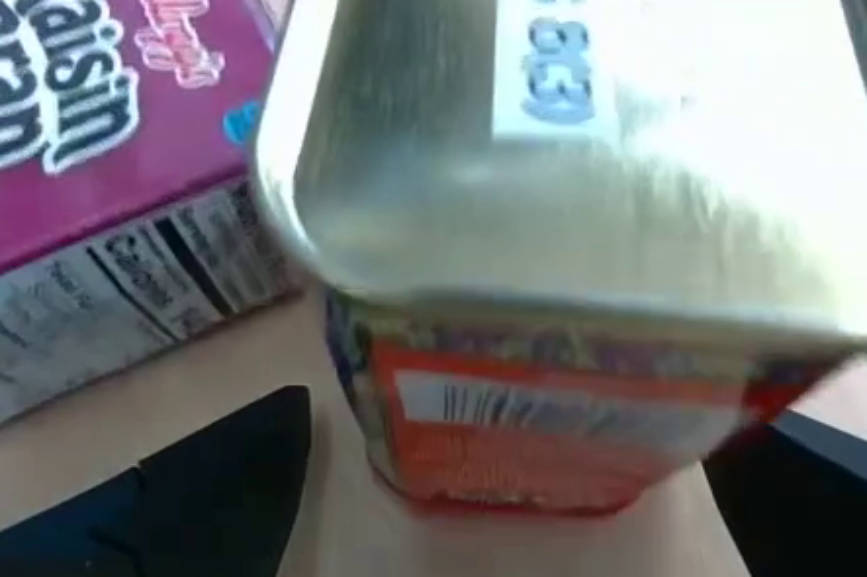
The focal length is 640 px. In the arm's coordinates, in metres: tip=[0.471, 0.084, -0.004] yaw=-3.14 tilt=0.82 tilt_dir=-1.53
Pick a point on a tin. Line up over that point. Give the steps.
Tin: pixel (621, 216)
Spot straight below the gripper: (519, 416)
Offset right in the picture ≈ 0.003 m
Offset up in the picture ≈ -0.006 m, ignoring height (the point only appears above the landing spot because of the viewpoint)
Picture right, in the arm's axes = (cos(yaw), sin(yaw)) = (cos(-3.14), sin(-3.14)) = (-1.000, -0.002)
Picture up, in the arm's axes = (-sin(yaw), cos(yaw)) = (0.002, -1.000)
Move = offset right × picture right + offset up × picture up = 0.003 × (-1.000, -0.002) + (-0.006) × (0.002, -1.000) = (-0.003, 0.006) m
Goal = tip + move = (0.471, 0.084) + (-0.003, 0.006) = (0.468, 0.090) m
Length of the move = √((-0.003)² + 0.006²) = 0.007 m
Lined up already (within 0.02 m)? 0.007 < 0.02, so yes
